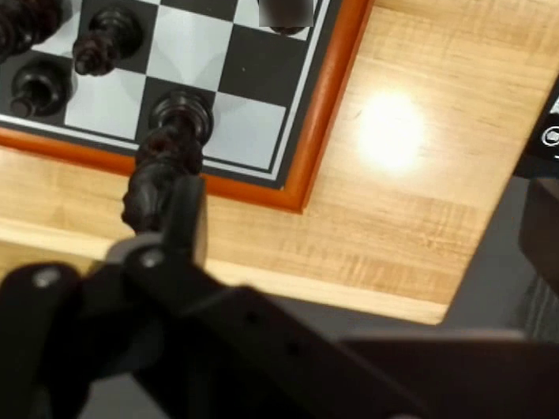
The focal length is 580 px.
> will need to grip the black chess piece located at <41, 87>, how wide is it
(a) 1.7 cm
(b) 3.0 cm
b
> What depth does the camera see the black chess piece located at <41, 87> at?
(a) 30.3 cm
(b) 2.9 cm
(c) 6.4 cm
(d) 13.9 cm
a
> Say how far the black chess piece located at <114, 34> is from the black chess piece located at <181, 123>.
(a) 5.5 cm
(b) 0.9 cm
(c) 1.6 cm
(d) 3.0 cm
a
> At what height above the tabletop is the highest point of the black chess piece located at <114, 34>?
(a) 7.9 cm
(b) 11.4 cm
a
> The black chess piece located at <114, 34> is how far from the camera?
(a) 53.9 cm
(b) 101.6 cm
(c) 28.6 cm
c
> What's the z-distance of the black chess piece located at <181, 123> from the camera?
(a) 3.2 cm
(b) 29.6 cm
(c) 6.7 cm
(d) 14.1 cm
b
